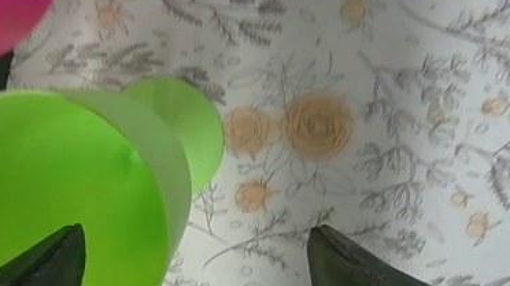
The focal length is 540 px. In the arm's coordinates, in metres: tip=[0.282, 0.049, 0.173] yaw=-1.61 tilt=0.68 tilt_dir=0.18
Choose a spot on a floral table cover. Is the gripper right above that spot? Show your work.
Floral table cover: pixel (396, 7)
Going straight down, the gripper lands at: (250, 136)
Offset right in the picture ~ 0.077 m
Offset up in the picture ~ 0.072 m
Picture right, in the arm's axes = (cos(yaw), sin(yaw)) = (cos(-1.61), sin(-1.61)) = (-0.039, -0.999)
Picture up, in the arm's axes = (-sin(yaw), cos(yaw)) = (0.999, -0.039)
Move = offset right * picture right + offset up * picture up = 0.077 * (-0.039, -0.999) + 0.072 * (0.999, -0.039) = (0.069, -0.080) m
Target = tip + move = (0.282, 0.049) + (0.069, -0.080) = (0.351, -0.031) m
Length of the move = sqrt(0.069**2 + (-0.080)**2) = 0.106 m
Lined up (within 0.02 m)? 0.106 >= 0.02, so no
